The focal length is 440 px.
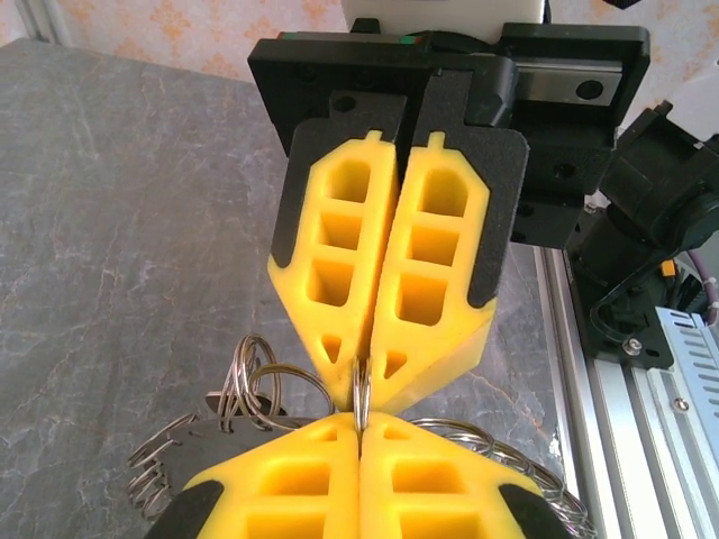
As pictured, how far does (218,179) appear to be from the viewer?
0.45m

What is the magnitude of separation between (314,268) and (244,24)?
63.5cm

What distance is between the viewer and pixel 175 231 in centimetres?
39.5

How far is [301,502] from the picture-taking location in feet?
0.20

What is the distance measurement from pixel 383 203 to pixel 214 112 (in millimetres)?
503

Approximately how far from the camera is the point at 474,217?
0.10m

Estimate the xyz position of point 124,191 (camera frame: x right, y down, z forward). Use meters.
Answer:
(-0.222, -0.076, 0.423)

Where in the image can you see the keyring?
(360,395)

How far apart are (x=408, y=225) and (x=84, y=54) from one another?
69.9cm

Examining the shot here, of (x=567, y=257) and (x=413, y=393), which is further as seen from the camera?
(x=567, y=257)

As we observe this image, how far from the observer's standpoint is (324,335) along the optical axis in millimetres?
100

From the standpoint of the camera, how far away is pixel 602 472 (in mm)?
292

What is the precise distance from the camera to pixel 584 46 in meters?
0.11

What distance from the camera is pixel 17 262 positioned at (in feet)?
1.15

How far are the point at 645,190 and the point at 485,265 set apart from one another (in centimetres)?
29.1

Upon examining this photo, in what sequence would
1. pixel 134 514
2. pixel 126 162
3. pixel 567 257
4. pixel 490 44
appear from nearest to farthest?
pixel 490 44 → pixel 134 514 → pixel 567 257 → pixel 126 162

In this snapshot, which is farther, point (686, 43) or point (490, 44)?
point (686, 43)

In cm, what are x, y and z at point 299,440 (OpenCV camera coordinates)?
(-1.0, 3.0, 7.7)
